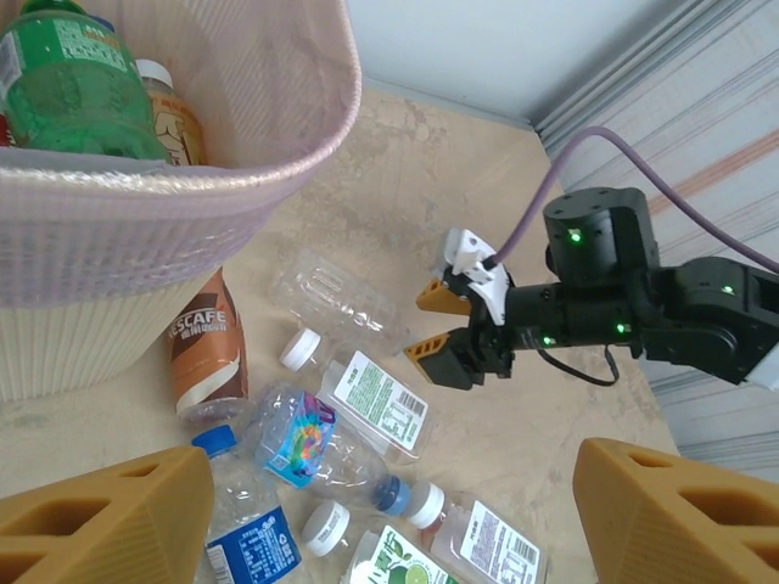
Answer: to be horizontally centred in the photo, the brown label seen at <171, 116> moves right.
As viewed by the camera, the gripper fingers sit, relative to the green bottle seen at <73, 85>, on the right.
